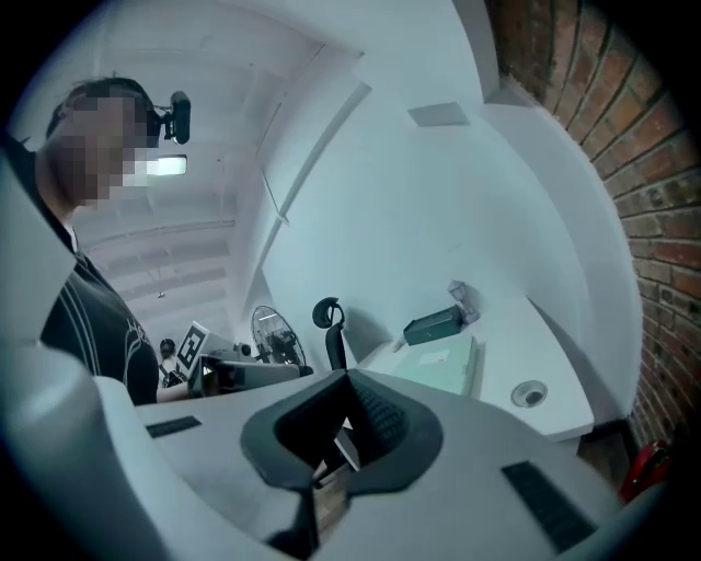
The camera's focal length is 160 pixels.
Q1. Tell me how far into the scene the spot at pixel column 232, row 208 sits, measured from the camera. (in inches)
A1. Roughly 92.8in from the viewpoint.

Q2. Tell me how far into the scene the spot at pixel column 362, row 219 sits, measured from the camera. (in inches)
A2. Roughly 35.6in from the viewpoint.

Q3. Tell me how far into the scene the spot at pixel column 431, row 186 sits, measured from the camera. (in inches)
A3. Roughly 24.5in from the viewpoint.

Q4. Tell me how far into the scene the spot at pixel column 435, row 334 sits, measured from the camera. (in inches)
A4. Roughly 24.3in from the viewpoint.

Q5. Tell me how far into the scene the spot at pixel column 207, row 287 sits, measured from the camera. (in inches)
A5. Roughly 142.0in from the viewpoint.

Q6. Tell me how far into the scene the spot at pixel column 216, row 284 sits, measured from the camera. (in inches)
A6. Roughly 147.7in from the viewpoint.

